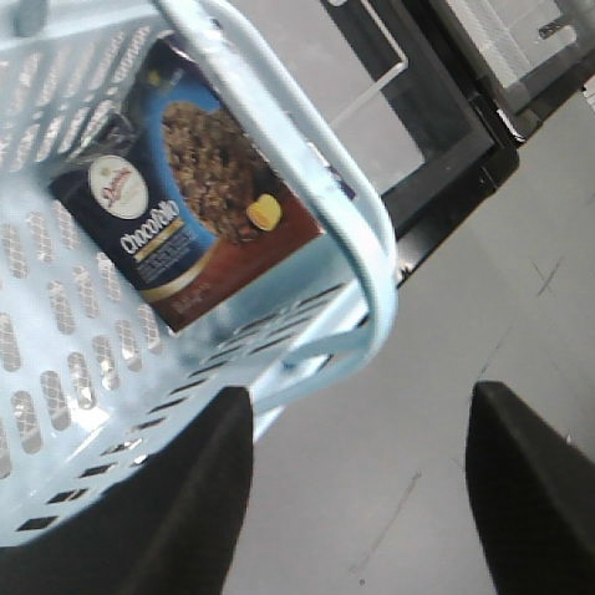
Would shoving the cookies at pixel x=186, y=187 rightward bring it closer to the middle of the picture?
Yes.
Is a left pan the correct fix for the light blue basket at pixel x=55, y=337 being off-centre?
Yes.
If the gripper must move toward the cookies at pixel x=186, y=187, should it shift right or left in this view?
Left.
